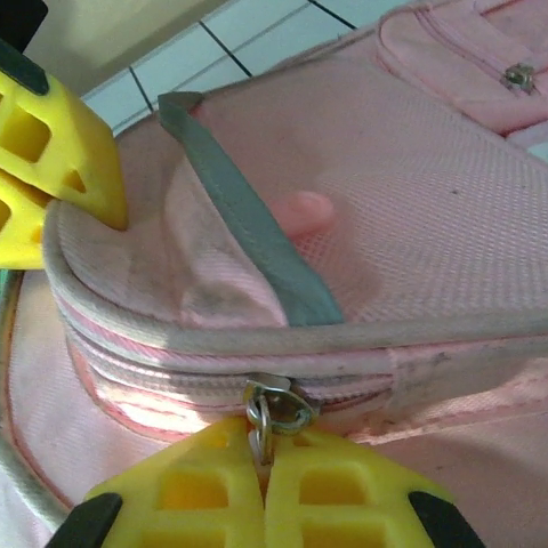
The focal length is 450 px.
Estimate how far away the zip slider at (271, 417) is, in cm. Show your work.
Actual size ≈ 1.1 cm
Opposite edges: (245, 391), (288, 435)
Size in the image = √((288 - 245)² + (435 - 391)²) = 62 px
Distance from the camera = focal length · actual size / size in the image = 450 · 1.1 / 62 = 8.0 cm
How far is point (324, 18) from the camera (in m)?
0.437
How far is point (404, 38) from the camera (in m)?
0.233
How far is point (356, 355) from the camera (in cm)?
8.3
